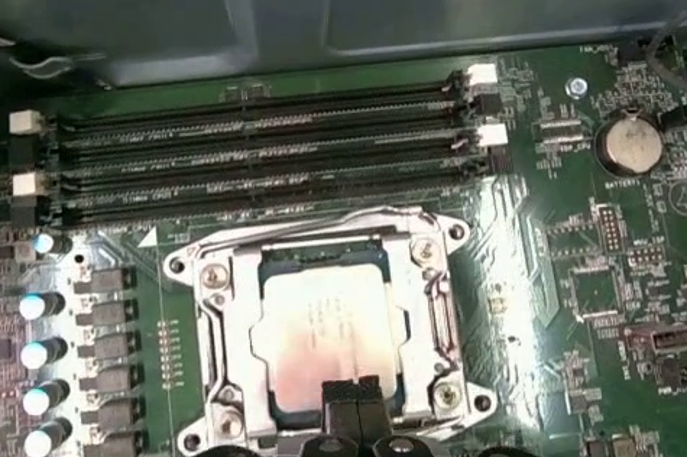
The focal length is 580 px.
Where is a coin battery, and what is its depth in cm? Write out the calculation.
Position in the image: (628, 142)
Endpoints: (593, 141), (663, 141)
Apparent span = 663 - 593 = 70 px
Physical span ≈ 2.4 cm
Depth = focal length × physical span / apparent span = 580 × 2.4 / 70 = 19.9 cm
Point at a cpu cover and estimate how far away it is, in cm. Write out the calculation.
Position in the image: (240, 337)
Endpoints: (199, 340), (455, 319)
Apparent span = √((455 - 199)² + (340 - 319)²) = 257 px
Physical span ≈ 8.3 cm
Depth = focal length × physical span / apparent span = 580 × 8.3 / 257 = 18.7 cm
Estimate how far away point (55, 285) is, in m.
0.187
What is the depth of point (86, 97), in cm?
19.7
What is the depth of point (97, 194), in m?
0.189
